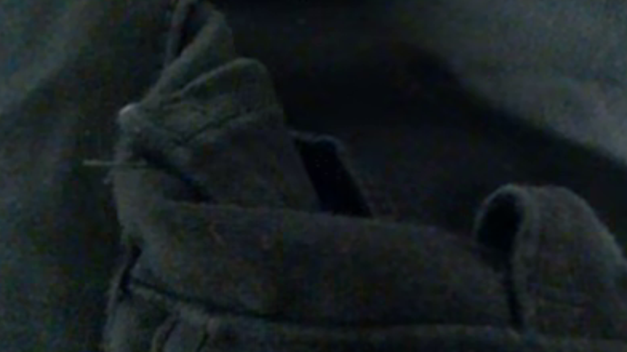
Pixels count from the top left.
- additional distance point 623,71 beyond point 303,312: 6.4 cm.
- point 59,194 distance from viewpoint: 11.0 cm.
- distance camera to point 227,276: 9.3 cm.
- estimated depth of point 90,48: 11.1 cm.
- point 154,154 depth: 10.1 cm.
- depth reading for point 98,154: 11.1 cm.
